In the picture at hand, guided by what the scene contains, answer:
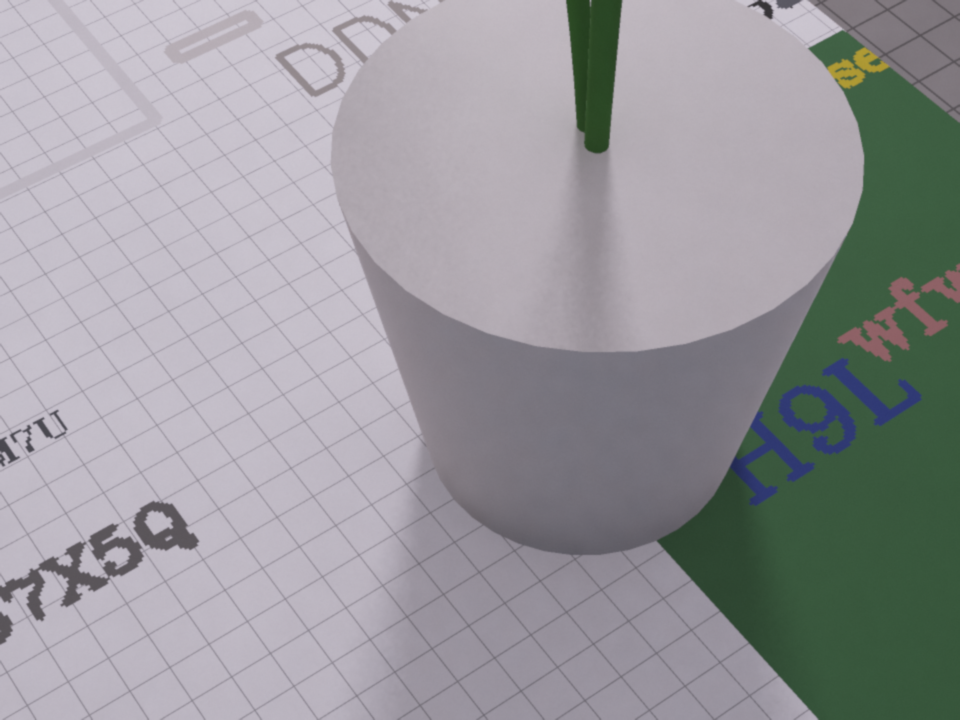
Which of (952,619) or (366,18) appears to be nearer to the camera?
(952,619)

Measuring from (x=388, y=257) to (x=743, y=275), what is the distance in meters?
0.056

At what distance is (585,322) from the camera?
10.81 inches

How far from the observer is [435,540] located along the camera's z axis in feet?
1.129

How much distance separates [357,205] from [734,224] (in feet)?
0.199

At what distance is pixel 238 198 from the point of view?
39.9cm

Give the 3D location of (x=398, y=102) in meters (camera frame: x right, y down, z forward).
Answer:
(-0.014, -0.044, 0.304)

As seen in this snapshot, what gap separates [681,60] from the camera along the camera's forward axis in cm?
31.0

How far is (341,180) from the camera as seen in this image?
29.3cm

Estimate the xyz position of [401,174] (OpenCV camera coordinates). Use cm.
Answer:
(-1.3, -3.0, 29.4)

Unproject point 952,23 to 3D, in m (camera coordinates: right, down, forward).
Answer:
(0.384, -0.274, 1.460)

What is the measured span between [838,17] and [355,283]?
3.800ft

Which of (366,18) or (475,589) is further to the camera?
(366,18)

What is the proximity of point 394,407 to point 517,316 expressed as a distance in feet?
0.304

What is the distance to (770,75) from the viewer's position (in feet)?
1.009

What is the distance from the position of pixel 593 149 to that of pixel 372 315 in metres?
0.096

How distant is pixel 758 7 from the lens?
17.20 inches

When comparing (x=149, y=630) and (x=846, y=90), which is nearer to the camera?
(x=149, y=630)

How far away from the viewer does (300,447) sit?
1.173 ft

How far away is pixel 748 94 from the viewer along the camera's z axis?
305 mm

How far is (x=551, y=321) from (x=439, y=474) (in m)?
0.082
